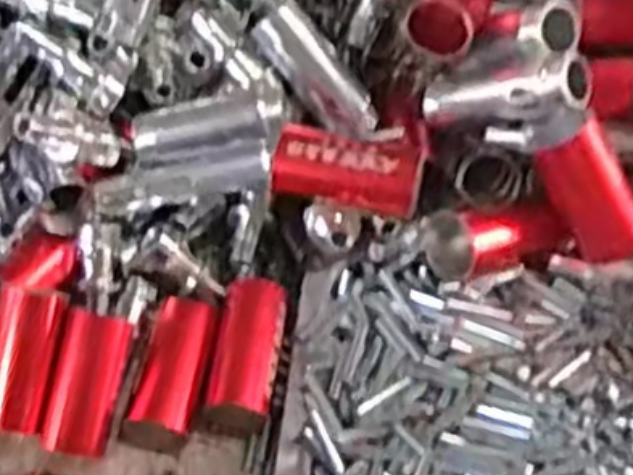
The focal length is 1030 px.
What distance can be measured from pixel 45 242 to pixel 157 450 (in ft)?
0.36

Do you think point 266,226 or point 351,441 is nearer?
point 351,441

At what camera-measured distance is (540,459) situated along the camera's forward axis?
16.76 inches

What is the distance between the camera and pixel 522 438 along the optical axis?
0.43m

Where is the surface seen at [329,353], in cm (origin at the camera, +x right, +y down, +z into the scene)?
(0.5, 5.1, 45.6)

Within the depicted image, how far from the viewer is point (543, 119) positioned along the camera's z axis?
0.45 m

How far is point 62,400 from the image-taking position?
0.42 metres

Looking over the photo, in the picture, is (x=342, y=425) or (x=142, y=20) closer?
(x=342, y=425)

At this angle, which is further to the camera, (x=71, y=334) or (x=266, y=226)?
(x=266, y=226)

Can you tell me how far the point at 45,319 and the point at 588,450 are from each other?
229 millimetres

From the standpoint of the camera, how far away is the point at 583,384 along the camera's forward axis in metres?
0.44

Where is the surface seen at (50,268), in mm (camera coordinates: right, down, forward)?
(-123, 14, 465)

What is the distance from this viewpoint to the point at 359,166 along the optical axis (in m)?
0.44

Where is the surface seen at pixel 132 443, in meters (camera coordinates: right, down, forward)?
(-0.079, 0.089, 0.436)

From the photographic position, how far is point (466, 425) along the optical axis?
0.42 m

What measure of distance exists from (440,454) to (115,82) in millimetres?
214

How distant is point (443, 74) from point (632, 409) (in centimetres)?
17.8

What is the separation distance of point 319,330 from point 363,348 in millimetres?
21

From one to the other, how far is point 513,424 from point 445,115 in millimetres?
147

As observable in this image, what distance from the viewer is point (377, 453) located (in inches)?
16.76

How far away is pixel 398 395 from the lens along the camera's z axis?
1.434ft
